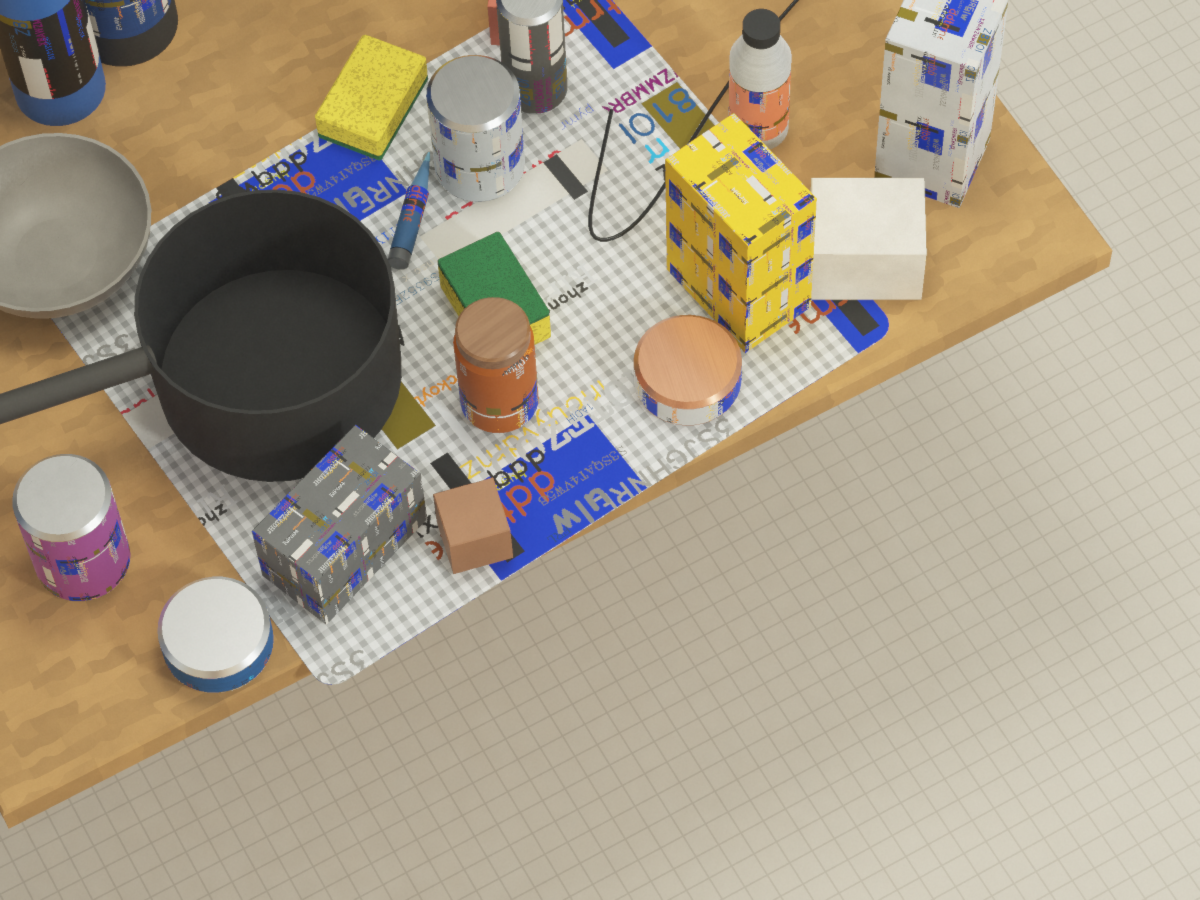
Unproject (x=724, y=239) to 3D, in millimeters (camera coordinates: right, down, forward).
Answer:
(95, -160, 2695)

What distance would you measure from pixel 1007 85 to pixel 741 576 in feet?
2.062

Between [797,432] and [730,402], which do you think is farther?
[797,432]

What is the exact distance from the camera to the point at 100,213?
2874 mm

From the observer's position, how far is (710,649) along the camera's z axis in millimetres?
3348

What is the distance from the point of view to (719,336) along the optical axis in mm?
2773

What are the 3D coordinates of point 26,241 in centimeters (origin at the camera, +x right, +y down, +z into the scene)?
(-46.5, -16.9, 286.7)

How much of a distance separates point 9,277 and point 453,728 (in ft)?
2.302

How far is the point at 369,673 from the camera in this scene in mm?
3345

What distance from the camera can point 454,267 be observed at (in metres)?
2.802

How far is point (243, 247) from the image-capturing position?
2.812m

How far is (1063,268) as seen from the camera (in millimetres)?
2837

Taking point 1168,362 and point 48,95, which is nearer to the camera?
point 48,95

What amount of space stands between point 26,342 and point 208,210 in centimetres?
19.9

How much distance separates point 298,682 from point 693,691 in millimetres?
373

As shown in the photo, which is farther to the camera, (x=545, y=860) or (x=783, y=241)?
(x=545, y=860)

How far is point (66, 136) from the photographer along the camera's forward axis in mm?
2854

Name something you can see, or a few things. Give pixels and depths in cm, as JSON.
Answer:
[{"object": "bottle", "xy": [761, 77], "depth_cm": 280.6}]
